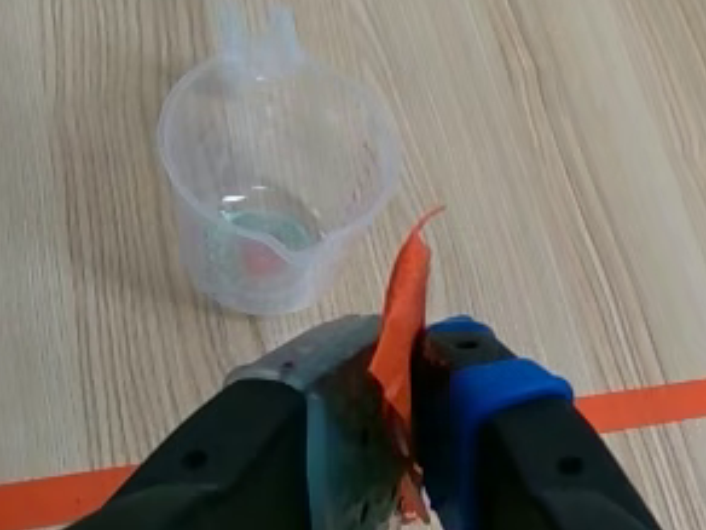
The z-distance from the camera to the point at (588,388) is 0.46 m.
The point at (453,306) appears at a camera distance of 0.47 m.
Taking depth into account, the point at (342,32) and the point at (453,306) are 0.17 m apart.
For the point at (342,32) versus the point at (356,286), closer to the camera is the point at (356,286).
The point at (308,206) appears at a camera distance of 0.48 m.
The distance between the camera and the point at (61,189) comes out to 0.46 m.
